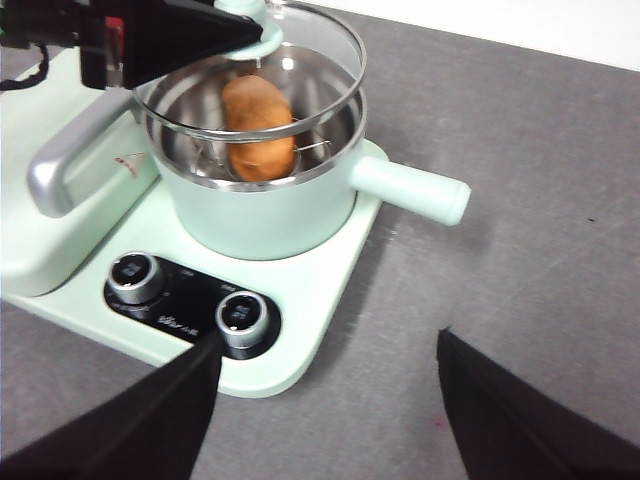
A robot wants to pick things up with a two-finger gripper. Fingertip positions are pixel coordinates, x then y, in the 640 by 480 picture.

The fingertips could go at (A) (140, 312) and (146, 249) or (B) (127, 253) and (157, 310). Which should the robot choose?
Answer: B

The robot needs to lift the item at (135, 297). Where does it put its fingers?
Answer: [[121, 247], [155, 323]]

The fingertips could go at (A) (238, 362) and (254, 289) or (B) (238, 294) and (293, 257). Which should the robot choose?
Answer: A

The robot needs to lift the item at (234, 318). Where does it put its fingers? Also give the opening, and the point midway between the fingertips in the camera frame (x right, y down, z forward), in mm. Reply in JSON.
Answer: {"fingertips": [[203, 335], [282, 311]], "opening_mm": 55, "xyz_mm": [-57, 58, 309]}

